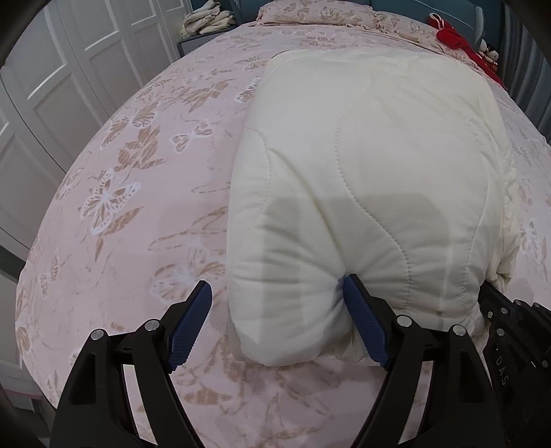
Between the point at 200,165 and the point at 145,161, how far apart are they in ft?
0.32

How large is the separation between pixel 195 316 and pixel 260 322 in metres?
0.03

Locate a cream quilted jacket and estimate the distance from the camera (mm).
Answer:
(378,155), 91 mm

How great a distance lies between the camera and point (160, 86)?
0.39 meters

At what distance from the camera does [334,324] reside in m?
0.10

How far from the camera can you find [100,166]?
256 millimetres

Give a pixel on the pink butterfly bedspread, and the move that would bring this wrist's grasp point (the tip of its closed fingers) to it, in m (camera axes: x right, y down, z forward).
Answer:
(120,206), offset (-0.187, -0.056, 0.076)

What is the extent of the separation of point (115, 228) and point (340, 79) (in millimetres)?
260

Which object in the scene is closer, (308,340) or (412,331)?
(412,331)

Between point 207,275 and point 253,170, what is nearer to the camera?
point 253,170

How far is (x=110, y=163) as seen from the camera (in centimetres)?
25.5

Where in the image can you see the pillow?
[310,13]

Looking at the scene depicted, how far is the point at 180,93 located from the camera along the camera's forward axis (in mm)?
340

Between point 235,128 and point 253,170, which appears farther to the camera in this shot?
point 235,128

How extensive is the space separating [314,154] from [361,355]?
0.374 feet

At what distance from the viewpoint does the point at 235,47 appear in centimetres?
50.5

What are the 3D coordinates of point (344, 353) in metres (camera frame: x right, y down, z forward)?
(0.042, 0.078, 0.105)

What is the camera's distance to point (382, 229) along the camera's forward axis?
9.3 cm

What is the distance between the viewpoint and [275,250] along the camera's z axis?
100mm

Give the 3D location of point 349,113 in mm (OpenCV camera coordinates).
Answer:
(40, -60, 100)
